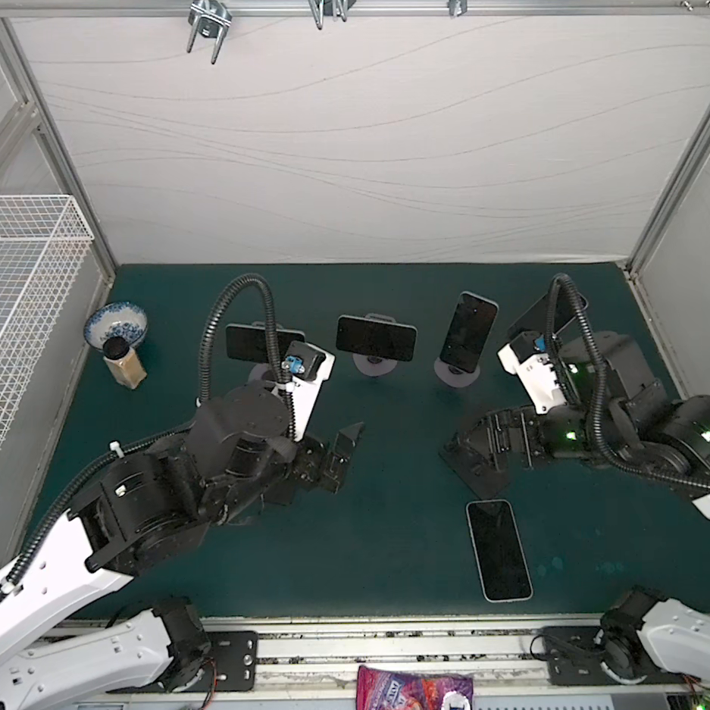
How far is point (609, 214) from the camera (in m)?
1.180
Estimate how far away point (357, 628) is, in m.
0.789
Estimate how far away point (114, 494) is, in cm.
43.8
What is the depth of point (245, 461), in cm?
44.7
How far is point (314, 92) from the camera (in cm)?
95.6
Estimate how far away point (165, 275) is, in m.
1.246
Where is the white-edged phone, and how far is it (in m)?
(505, 572), 0.824 m
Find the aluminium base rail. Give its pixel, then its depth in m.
(214, 656), 0.751 m
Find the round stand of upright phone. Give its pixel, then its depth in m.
(448, 373), 1.062 m
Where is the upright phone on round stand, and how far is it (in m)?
(472, 323), 0.961 m
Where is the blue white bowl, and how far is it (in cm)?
(114, 317), 110.3 cm
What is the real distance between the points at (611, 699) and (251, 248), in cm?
101.5
